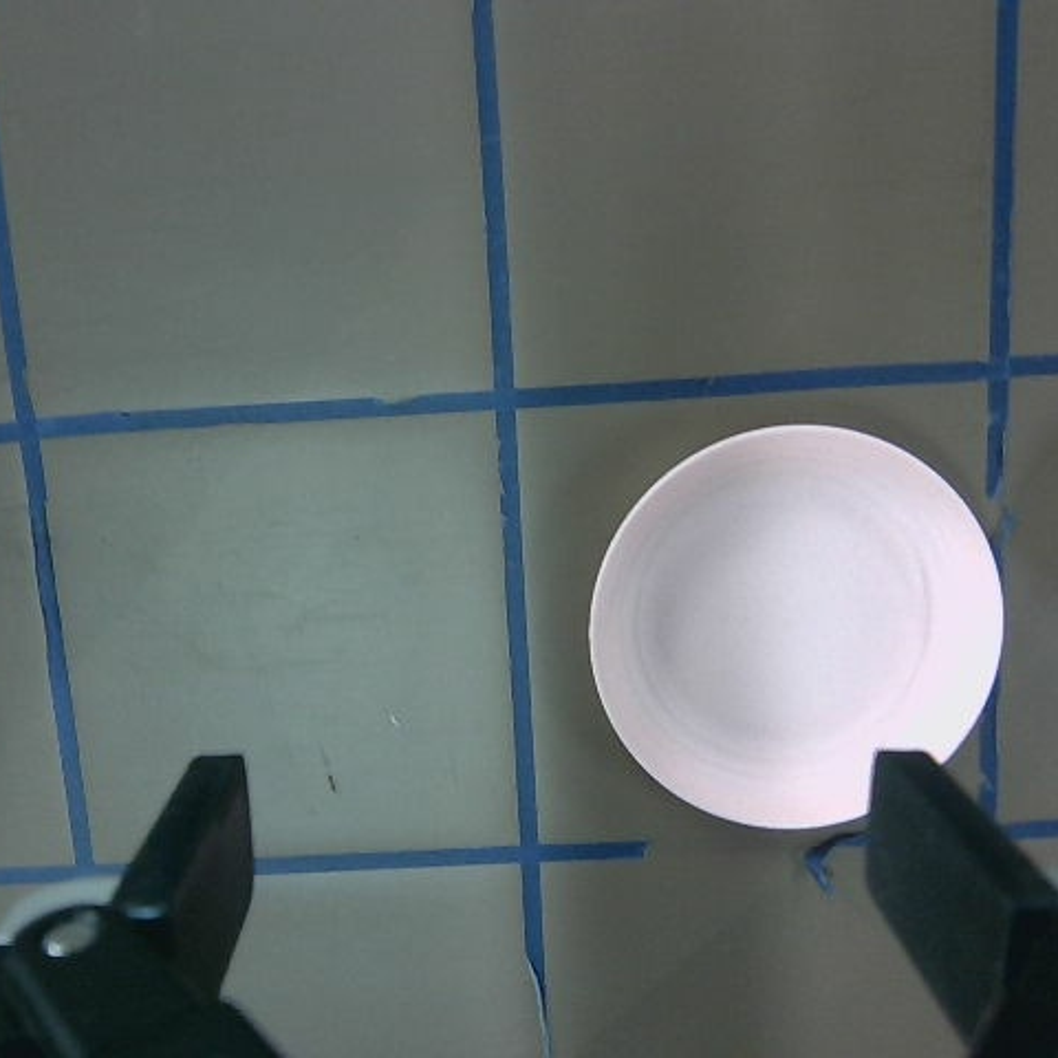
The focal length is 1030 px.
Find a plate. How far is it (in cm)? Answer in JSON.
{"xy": [796, 618], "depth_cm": 51.8}
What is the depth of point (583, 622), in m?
0.526
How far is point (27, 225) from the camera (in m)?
0.498
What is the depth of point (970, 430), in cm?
50.5
